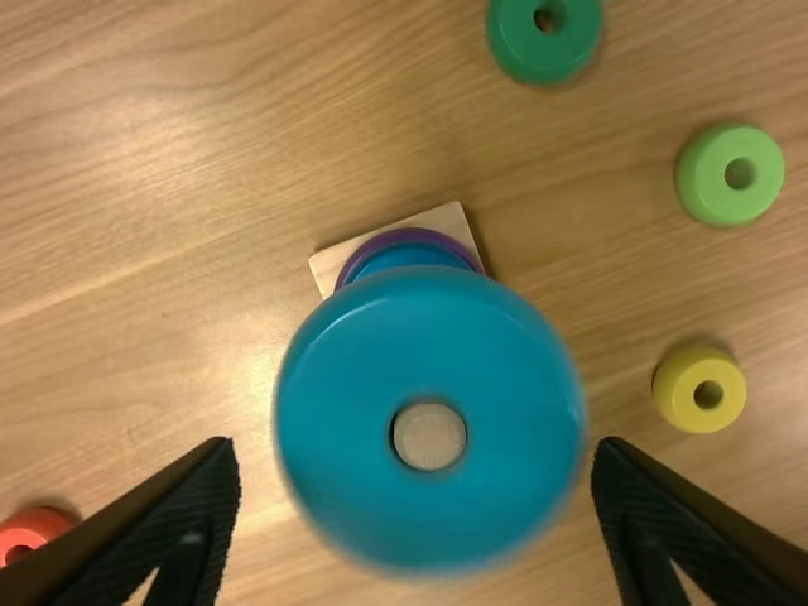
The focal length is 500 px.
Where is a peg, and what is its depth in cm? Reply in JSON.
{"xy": [428, 436], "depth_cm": 9.9}
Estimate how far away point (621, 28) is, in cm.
26.1
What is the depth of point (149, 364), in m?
0.278
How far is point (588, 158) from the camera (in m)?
0.271
